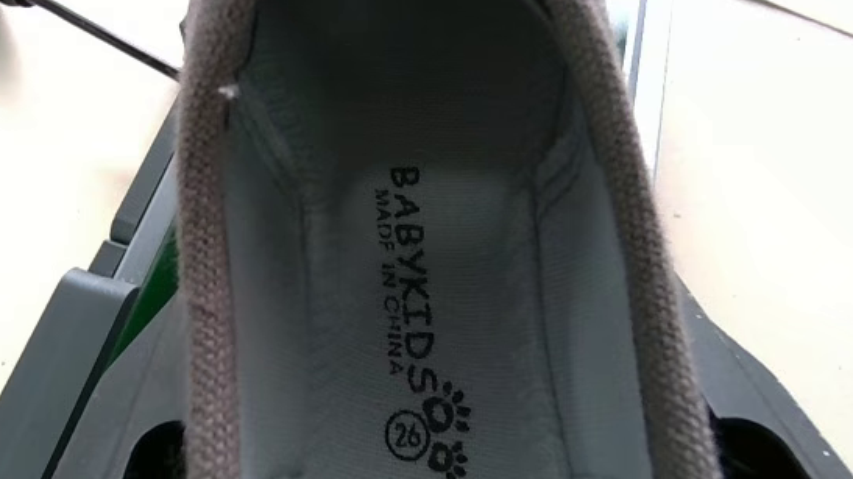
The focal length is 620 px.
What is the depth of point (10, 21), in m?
0.211
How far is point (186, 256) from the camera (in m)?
0.060
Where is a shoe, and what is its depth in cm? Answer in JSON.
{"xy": [437, 348], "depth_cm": 10.0}
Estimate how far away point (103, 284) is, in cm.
11.3
